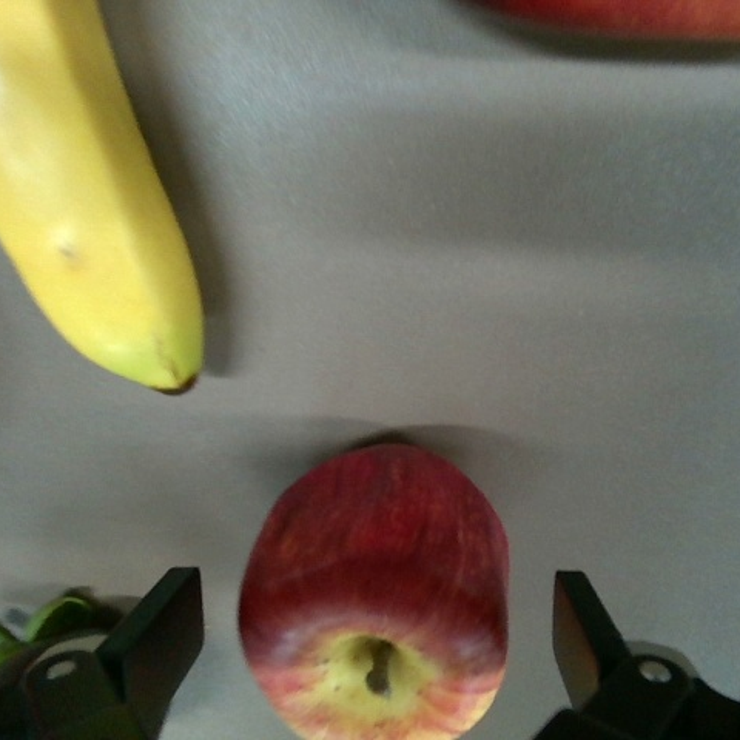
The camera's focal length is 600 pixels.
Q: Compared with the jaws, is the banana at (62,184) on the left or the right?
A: left
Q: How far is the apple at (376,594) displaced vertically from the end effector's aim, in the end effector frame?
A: up by 20mm
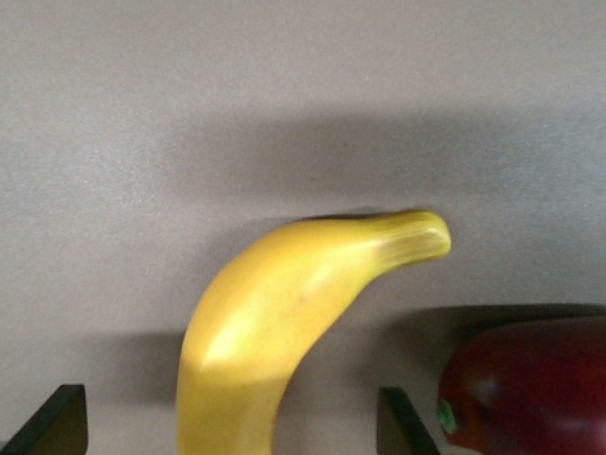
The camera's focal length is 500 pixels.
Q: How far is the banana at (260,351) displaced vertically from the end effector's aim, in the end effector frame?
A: up by 25mm
